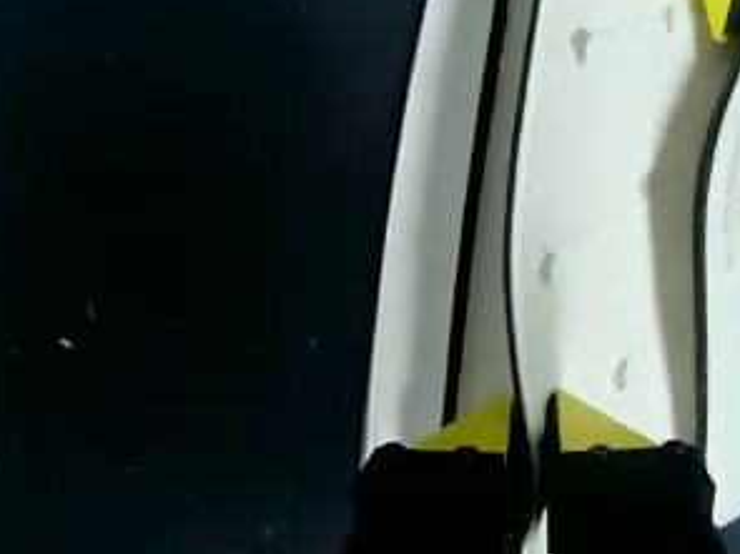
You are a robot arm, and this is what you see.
Pick the nearer of the spot at pixel (583, 449) and the spot at pixel (660, 424).
=> The spot at pixel (583, 449).
camera to the bag at (605, 146) distance pls
Don't use digits.
=> Eleven centimetres.
the depth at the spot at pixel (352, 21)? Don't use digits.
=> Thirteen centimetres.
